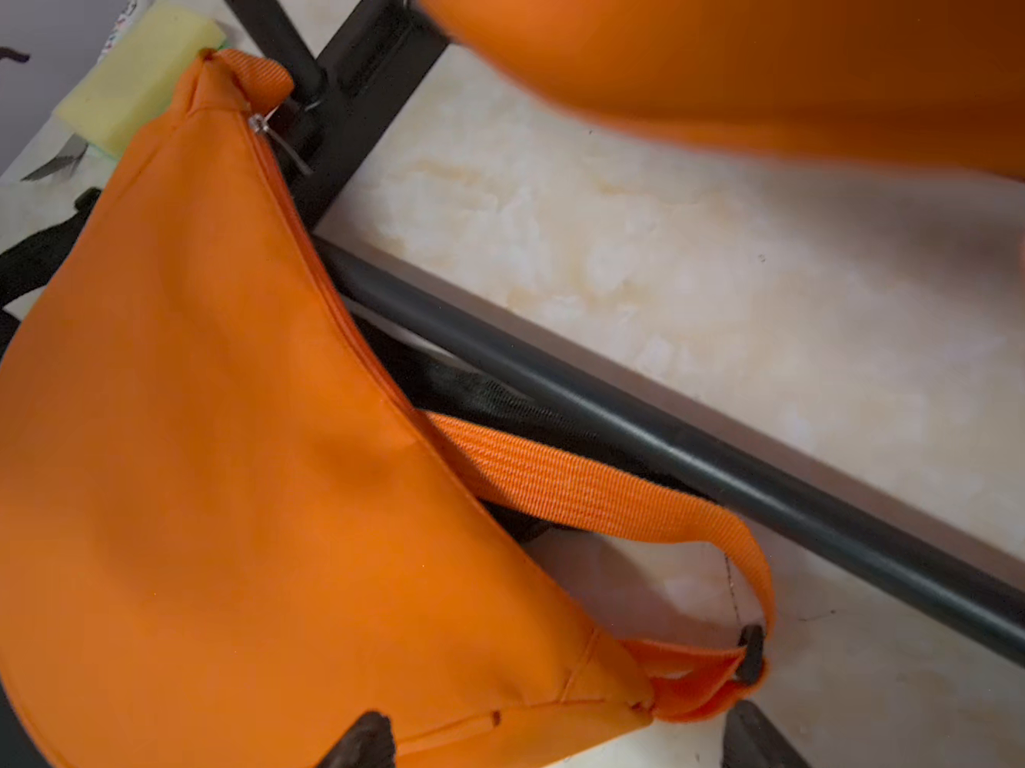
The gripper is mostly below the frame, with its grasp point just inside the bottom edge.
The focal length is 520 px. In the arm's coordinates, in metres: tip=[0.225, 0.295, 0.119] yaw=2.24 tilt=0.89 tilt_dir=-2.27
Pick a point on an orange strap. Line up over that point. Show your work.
Orange strap: pixel (563, 488)
Going straight down, the gripper lands at: (614, 715)
Offset right in the image: about -0.017 m
Offset up in the image: about 0.068 m
Image right, in the arm's axes = (cos(yaw), sin(yaw)) = (cos(2.24), sin(2.24)) = (-0.620, 0.784)
Image up, in the arm's axes = (-sin(yaw), cos(yaw)) = (-0.784, -0.620)
Move = offset right * image right + offset up * image up = -0.017 * (-0.620, 0.784) + 0.068 * (-0.784, -0.620) = (-0.043, -0.055) m
Goal = tip + move = (0.225, 0.295) + (-0.043, -0.055) = (0.182, 0.240) m
Distance to move = sqrt((-0.043)^2 + (-0.055)^2) = 0.070 m
Lined up to begin with (within 0.02 m)? 0.070 >= 0.02, so no
